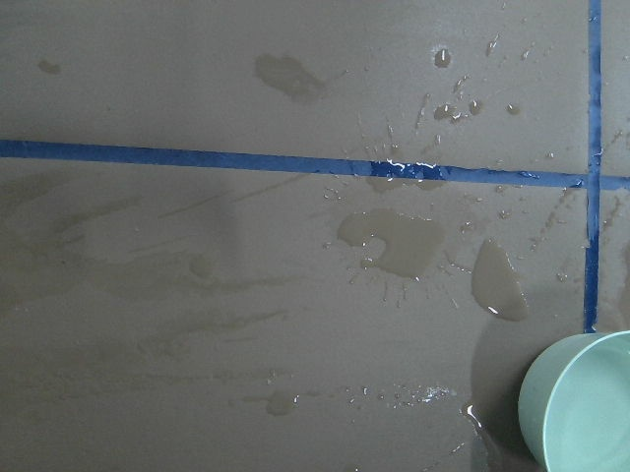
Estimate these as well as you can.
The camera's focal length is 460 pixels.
Taking depth into account, what's the distance between the surface at (532, 392) and the surface at (469, 329)?
53 millimeters
How far from the surface at (484, 266) is the surface at (446, 264)?
27 millimeters
Give the depth of the surface at (503, 450) relative to the camera.
311 millimeters
How much distance separates the camera from the surface at (469, 329)?
307 millimeters
